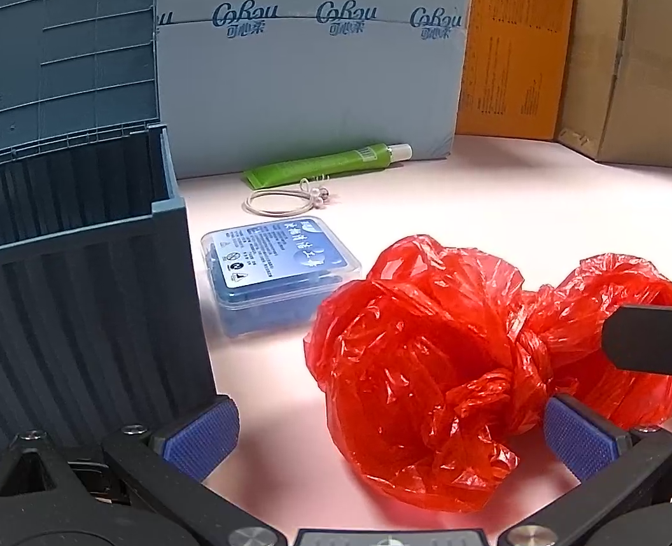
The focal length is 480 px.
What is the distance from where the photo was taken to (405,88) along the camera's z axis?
40.3 cm

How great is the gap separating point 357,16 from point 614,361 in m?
0.35

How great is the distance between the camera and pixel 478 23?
0.49 m

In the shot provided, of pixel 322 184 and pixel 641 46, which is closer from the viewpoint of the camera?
pixel 322 184

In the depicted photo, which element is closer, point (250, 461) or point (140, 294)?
point (140, 294)

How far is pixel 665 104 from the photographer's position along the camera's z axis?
47.8 centimetres

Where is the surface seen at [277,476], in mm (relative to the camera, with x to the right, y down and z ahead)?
(-21, 68, 149)

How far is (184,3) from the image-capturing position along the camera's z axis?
31.3 cm

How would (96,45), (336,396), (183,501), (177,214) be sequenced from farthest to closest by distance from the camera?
(96,45) > (336,396) > (177,214) > (183,501)

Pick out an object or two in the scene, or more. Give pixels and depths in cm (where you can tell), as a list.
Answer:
- brown cardboard box [660, 66]: 44.6 cm
- large grey-blue carton [317, 21]: 35.2 cm
- orange box [514, 34]: 49.7 cm
- green tube [329, 161]: 39.3 cm
- thin ring [282, 203]
- dark blue storage crate [30, 301]: 10.6 cm

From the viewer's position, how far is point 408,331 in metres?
0.14

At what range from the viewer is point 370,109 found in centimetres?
40.4

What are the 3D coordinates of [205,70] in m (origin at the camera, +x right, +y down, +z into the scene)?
(-0.107, -0.160, 0.347)

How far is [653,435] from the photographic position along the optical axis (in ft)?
0.26

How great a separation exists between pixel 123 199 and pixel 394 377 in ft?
0.48

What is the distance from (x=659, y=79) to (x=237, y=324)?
571mm

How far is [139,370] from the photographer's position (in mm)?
130

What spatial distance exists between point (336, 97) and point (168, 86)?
143 millimetres
